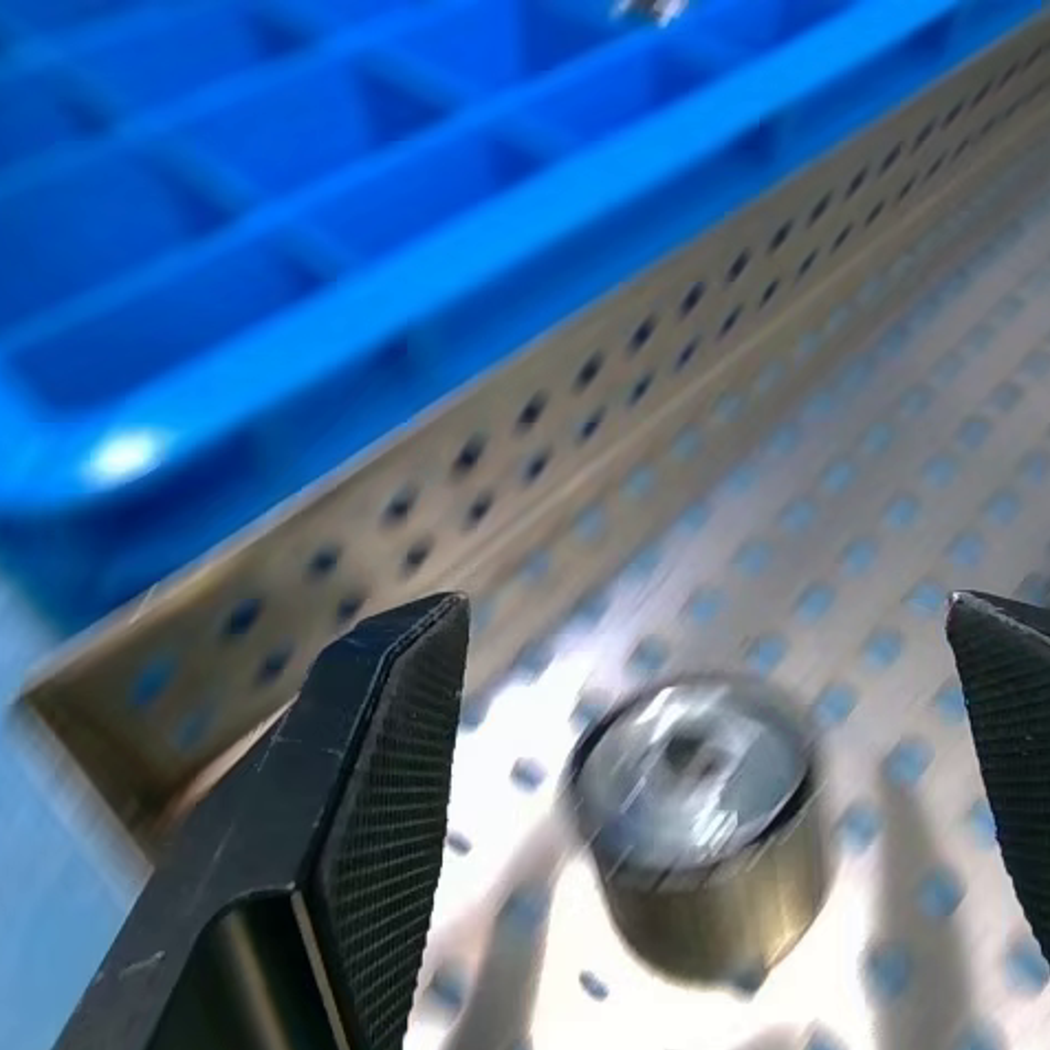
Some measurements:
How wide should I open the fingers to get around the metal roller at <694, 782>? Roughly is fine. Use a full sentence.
The metal roller at <694, 782> is approximately 33 mm in width.
